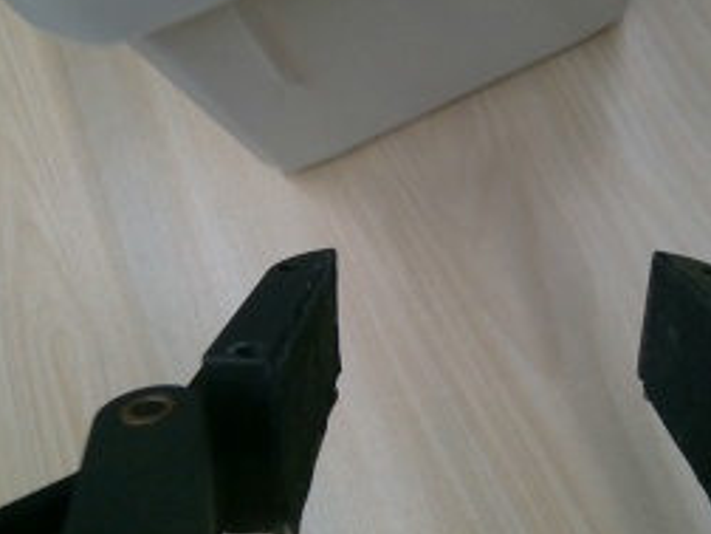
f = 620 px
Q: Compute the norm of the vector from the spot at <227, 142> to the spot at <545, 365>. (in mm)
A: approx. 154 millimetres
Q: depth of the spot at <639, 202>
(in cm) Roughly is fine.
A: approx. 22 centimetres
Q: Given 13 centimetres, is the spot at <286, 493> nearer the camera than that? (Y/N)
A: Y
